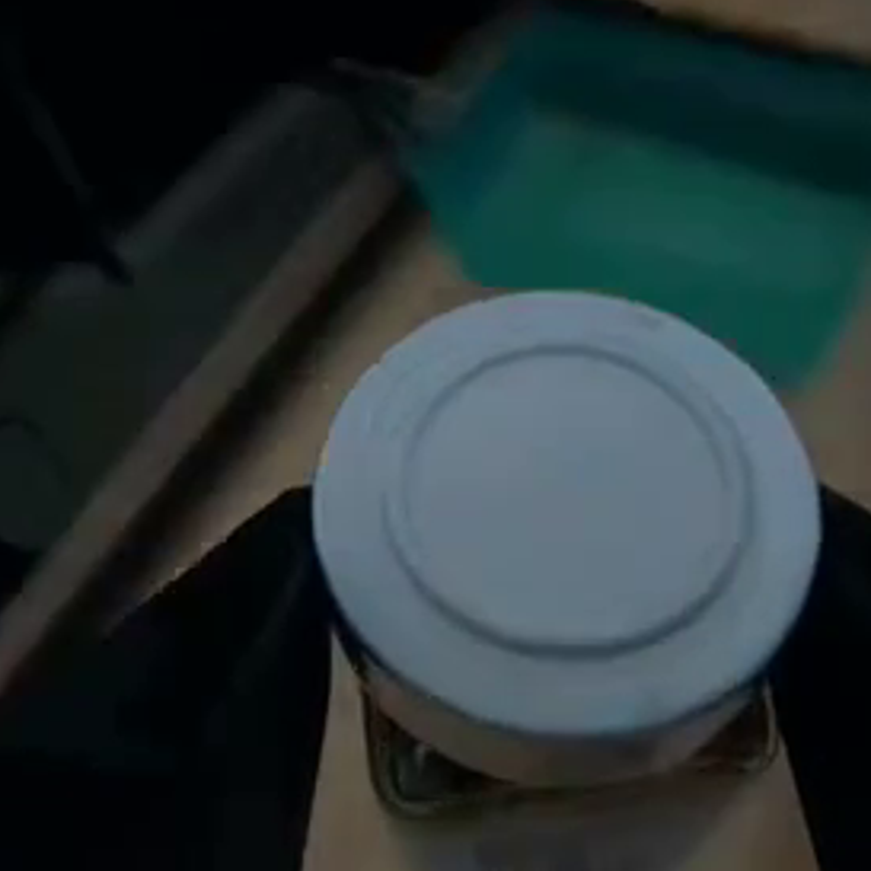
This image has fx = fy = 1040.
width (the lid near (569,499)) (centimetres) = 4.4
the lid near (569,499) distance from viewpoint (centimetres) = 9.0
